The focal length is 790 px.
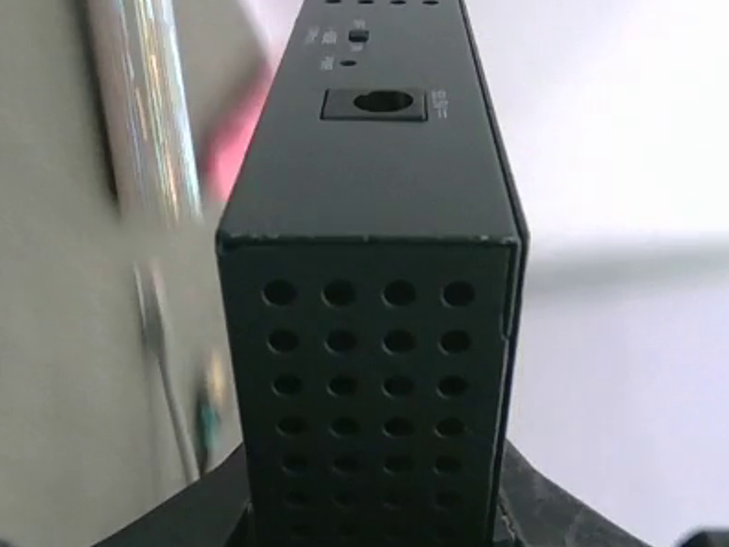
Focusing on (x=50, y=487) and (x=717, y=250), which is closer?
(x=50, y=487)

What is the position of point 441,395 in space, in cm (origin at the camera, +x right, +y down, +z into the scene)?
(0.7, 1.1, 7.2)

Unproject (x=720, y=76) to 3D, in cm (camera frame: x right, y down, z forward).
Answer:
(35.1, -19.4, 77.7)

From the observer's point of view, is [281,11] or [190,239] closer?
[190,239]

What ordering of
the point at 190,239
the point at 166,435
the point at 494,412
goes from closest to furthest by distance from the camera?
the point at 494,412, the point at 166,435, the point at 190,239

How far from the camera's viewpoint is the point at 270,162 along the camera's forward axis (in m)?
0.075

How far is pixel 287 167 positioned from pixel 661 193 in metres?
0.962

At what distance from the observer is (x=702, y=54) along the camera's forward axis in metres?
0.749

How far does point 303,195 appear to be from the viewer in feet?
0.227

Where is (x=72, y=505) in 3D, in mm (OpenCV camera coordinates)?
(-118, 94, 318)

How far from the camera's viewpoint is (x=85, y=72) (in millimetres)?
384

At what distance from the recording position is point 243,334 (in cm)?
6.9

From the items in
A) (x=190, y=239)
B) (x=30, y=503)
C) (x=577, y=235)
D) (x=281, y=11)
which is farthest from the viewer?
(x=577, y=235)

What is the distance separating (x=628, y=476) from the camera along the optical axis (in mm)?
968

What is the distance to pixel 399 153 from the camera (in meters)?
0.077

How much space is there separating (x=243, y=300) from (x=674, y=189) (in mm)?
972

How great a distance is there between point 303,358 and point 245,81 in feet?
1.921

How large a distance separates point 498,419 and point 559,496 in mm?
25

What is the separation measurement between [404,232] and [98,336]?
31.9cm

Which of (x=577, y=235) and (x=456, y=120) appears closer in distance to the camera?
(x=456, y=120)

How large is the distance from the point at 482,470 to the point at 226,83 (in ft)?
1.768

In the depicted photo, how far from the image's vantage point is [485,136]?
0.080 metres

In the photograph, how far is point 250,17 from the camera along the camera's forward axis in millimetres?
663
